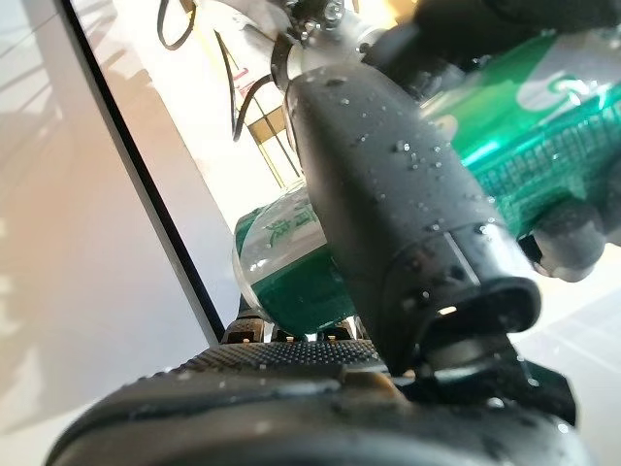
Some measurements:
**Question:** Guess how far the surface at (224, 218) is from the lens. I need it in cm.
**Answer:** I'd say 25.6 cm.

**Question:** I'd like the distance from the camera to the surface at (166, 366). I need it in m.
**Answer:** It's about 0.288 m away.

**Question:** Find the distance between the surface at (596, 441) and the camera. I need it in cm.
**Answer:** 25.7 cm, roughly.

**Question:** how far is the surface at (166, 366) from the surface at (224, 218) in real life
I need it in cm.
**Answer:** Estimated: 16.0 cm.

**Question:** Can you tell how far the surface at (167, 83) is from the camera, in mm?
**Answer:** Close to 273 mm.

